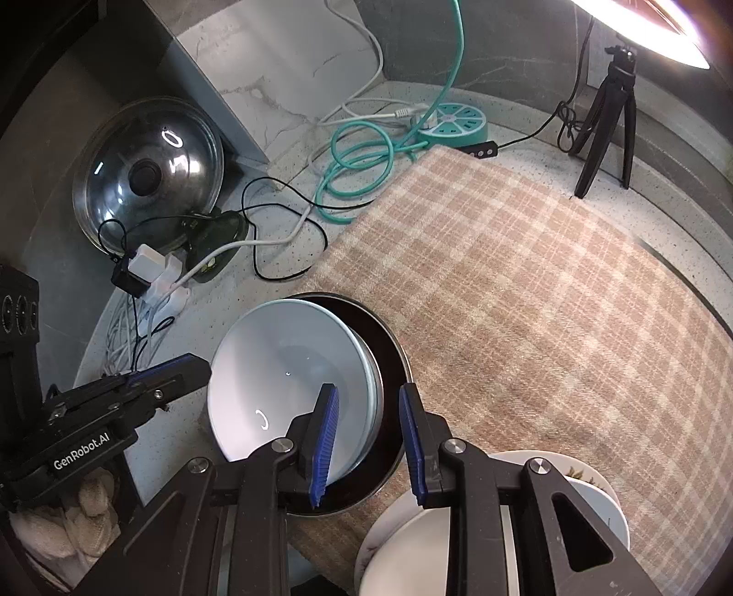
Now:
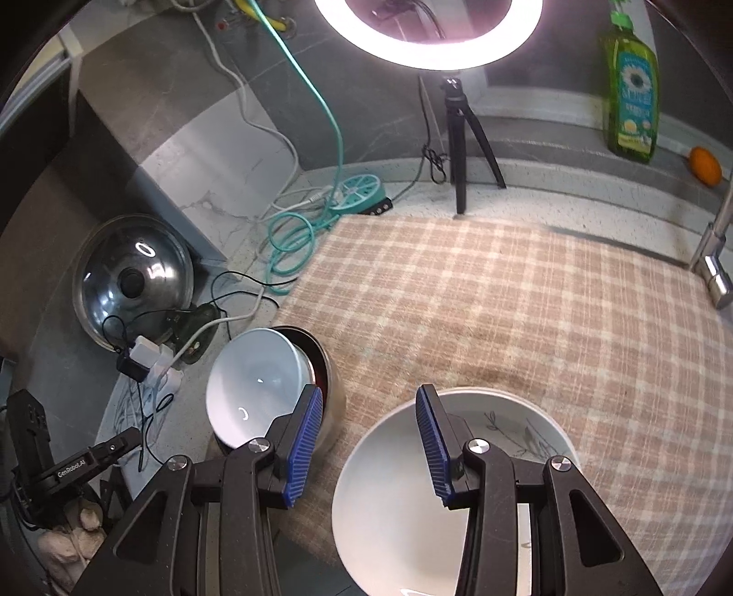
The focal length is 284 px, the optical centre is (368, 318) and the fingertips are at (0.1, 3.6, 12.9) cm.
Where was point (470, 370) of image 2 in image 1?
[565, 423]
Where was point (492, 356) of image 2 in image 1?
[591, 413]
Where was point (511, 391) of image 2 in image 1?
[593, 460]
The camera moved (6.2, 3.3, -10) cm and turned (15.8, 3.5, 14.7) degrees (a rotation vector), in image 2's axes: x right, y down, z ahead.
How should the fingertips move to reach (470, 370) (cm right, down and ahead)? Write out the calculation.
Same point in image 1: (565, 423)
Lens distortion: too large to triangulate
Depth ≈ 25.0 cm
Right of the camera ≈ 9.5 cm
Down from the camera ≈ 4.9 cm
From the fingertips = (right, down, depth) − fingertips = (9.5, 4.9, 25.0) − (0.1, 3.6, 12.9) = (9.4, 1.3, 12.1) cm
If I closed now, would that point be between the fingertips? no
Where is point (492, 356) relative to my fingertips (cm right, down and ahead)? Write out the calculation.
Same point in image 1: (591, 413)
Lens distortion: too large to triangulate
Depth ≈ 24.7 cm
Right of the camera ≈ 11.7 cm
Down from the camera ≈ 3.6 cm
From the fingertips = (right, down, depth) − fingertips = (11.7, 3.6, 24.7) − (0.1, 3.6, 12.9) = (11.6, 0.0, 11.8) cm
If I closed now, would that point be between the fingertips? no
